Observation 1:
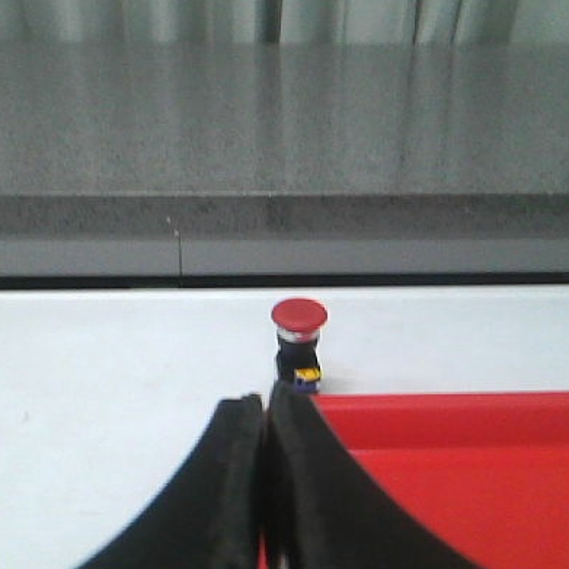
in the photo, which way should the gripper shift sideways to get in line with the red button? right
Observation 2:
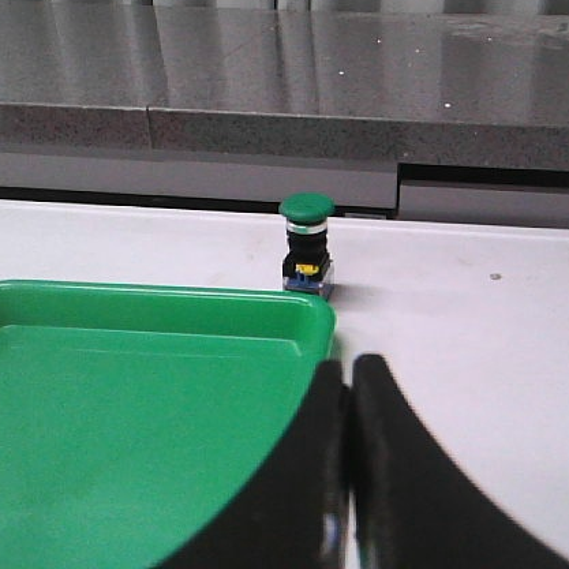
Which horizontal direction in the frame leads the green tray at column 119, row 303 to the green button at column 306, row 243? right
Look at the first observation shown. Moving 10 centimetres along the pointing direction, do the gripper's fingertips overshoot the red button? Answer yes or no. no
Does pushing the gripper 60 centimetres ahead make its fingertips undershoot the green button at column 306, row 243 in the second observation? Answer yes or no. no
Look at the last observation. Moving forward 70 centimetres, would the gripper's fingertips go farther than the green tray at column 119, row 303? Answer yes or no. yes
